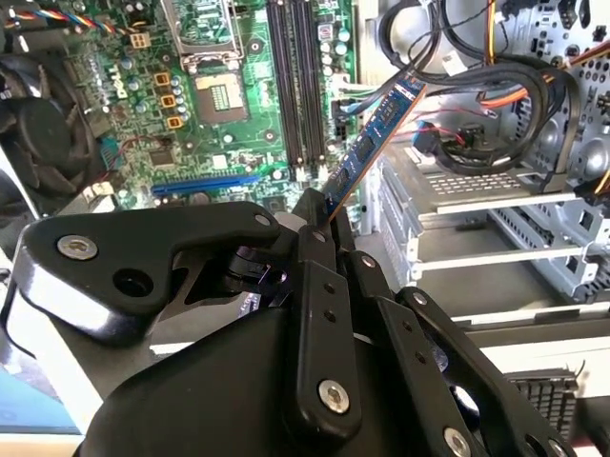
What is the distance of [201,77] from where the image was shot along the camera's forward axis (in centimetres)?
32.0

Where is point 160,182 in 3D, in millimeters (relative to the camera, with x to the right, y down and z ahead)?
(-141, -45, 370)

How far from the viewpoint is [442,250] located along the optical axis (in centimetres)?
37.2

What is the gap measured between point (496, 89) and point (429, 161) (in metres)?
0.086

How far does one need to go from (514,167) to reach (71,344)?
28.9 cm

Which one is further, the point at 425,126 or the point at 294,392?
the point at 425,126

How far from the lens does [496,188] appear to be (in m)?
0.261

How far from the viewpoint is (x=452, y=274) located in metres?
0.337

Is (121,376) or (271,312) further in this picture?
(271,312)

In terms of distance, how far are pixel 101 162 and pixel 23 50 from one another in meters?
0.089

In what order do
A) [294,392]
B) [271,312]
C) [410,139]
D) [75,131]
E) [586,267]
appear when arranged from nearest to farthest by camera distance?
[294,392] → [271,312] → [586,267] → [75,131] → [410,139]

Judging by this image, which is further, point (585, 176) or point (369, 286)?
point (585, 176)

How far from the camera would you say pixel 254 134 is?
34.7 cm

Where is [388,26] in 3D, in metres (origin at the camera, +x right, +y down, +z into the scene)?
(0.070, -0.168, 0.311)

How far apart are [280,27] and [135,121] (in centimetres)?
15.3

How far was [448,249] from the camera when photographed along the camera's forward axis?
0.371m

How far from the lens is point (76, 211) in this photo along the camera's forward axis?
0.317m

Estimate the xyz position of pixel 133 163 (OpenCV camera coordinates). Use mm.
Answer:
(-163, -62, 360)

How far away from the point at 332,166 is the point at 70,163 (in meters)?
0.217

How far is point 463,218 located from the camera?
1.329ft

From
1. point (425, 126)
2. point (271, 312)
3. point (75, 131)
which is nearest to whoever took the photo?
point (271, 312)

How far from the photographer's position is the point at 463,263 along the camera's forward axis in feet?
0.841

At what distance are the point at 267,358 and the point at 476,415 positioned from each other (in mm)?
57
